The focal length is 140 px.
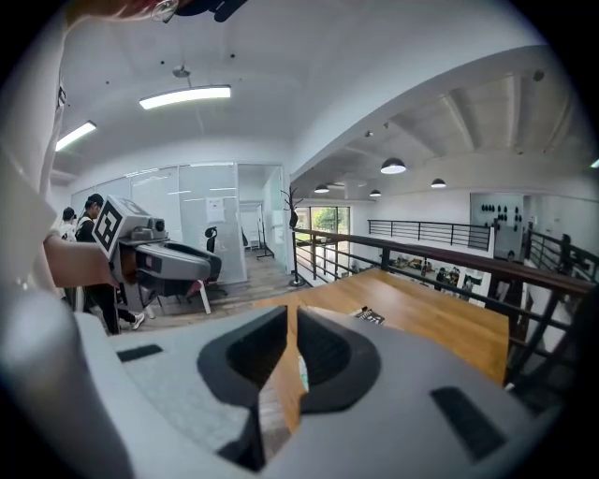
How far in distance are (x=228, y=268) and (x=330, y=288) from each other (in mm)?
2280

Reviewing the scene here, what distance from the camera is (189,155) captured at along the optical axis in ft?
6.424

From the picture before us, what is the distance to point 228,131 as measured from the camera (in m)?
2.122

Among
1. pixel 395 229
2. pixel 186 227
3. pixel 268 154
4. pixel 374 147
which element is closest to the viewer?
pixel 186 227

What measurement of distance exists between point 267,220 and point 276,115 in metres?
2.643

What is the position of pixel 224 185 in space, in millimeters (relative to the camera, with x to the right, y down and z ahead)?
(-1233, -945, 2313)

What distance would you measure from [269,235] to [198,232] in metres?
2.095

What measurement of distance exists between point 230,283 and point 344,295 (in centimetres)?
246.7

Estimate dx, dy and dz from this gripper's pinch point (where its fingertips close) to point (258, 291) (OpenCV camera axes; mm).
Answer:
(-583, 867, 2222)

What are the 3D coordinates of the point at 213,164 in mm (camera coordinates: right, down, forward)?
(-1414, -1329, 2175)

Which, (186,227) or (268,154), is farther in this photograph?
(268,154)

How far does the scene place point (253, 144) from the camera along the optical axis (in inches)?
91.95

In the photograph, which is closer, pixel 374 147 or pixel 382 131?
pixel 382 131

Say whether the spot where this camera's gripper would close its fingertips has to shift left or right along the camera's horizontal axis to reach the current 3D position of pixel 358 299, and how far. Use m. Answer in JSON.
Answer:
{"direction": "right", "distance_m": 0.352}

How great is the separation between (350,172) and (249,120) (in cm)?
386.4

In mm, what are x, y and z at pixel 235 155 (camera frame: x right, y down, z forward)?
(-1046, -1505, 2263)

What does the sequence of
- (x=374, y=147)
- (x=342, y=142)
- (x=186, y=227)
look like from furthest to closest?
(x=374, y=147)
(x=186, y=227)
(x=342, y=142)

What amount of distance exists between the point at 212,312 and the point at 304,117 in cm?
336.3

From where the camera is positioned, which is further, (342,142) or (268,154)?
(268,154)

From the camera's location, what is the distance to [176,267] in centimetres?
13.4

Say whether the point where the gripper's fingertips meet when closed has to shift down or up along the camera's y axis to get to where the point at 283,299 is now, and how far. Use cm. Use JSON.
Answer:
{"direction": "down", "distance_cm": 28.4}

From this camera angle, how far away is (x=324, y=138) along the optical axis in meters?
1.562

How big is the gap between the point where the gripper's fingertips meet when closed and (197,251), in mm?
164

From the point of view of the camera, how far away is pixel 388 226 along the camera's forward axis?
5.419 m

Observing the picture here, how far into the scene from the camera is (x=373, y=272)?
0.952 metres

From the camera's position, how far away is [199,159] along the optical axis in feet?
6.699

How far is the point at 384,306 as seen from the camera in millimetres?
579
